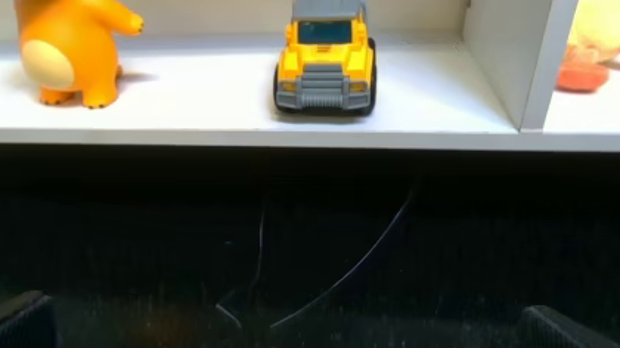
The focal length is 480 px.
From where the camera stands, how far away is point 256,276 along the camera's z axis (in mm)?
321

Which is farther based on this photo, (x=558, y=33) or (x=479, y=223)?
(x=479, y=223)

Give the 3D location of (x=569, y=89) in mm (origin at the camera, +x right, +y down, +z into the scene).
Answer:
(174, -57, 341)

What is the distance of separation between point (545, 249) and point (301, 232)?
0.169 metres

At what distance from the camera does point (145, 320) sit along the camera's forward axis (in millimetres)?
289

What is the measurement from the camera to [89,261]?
0.333m

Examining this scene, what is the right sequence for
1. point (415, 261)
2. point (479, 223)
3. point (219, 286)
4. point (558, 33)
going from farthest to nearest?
point (479, 223) → point (415, 261) → point (219, 286) → point (558, 33)

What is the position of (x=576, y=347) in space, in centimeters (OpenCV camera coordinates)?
(4.5, 3.0, 8.5)

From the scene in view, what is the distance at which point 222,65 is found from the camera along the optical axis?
39.9 cm

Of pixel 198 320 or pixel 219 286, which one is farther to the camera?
pixel 219 286

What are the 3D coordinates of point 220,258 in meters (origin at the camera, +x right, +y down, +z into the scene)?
(-0.064, 0.060, 0.335)

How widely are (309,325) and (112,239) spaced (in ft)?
0.554

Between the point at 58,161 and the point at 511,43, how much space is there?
40.1cm

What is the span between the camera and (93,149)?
0.462 meters

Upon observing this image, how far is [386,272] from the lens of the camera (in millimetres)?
326

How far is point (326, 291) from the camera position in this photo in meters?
0.311

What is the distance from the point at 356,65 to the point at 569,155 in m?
0.259

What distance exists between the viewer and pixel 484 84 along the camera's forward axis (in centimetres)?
35.2

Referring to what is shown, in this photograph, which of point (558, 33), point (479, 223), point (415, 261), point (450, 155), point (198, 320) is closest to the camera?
point (558, 33)

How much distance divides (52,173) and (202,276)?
0.707 ft

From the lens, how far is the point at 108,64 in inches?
13.01

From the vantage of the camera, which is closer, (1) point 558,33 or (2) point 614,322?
(1) point 558,33

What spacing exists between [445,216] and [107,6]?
0.289 meters
